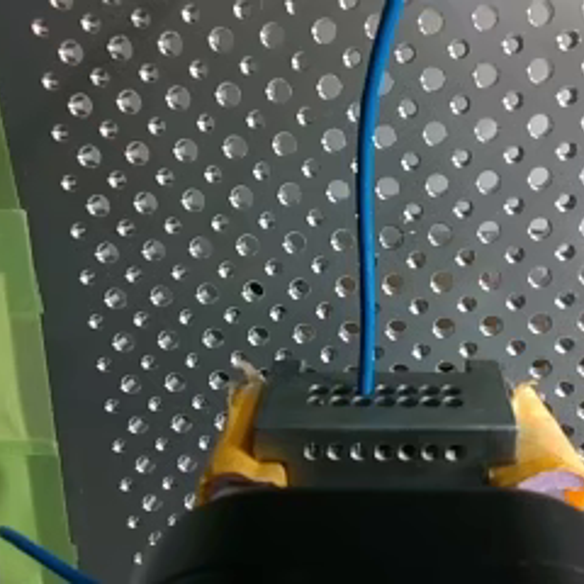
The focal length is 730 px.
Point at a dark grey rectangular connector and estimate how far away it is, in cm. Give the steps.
Pixel: (422, 434)
Edge pixels: (256, 423), (514, 423)
Apparent size = 514 - 256 = 258 px
Actual size ≈ 4.0 cm
Distance = focal length * actual size / apparent size = 730 * 4.0 / 258 = 11.3 cm
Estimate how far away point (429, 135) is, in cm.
28.8
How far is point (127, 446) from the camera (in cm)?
33.7
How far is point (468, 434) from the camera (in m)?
0.11
